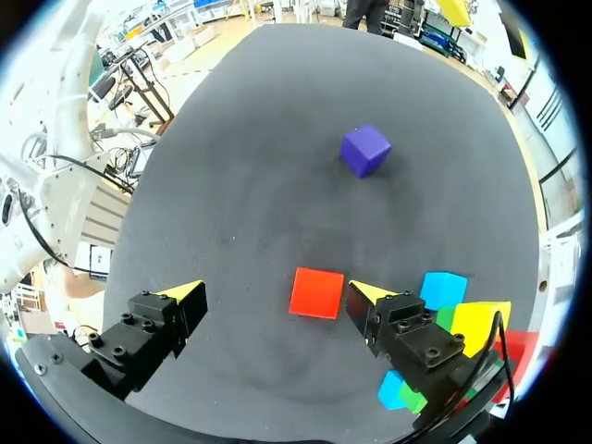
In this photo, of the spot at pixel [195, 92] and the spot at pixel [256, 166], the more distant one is the spot at pixel [195, 92].
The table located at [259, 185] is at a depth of 0.168 m.
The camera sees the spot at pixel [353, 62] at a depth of 0.221 m.
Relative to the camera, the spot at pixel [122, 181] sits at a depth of 0.663 m.
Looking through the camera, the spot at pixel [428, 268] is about 0.131 m away.
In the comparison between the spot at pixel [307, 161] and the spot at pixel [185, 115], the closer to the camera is the spot at pixel [307, 161].
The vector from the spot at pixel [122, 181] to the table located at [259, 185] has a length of 0.882 m.
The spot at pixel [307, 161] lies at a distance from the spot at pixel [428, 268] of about 0.147 m.
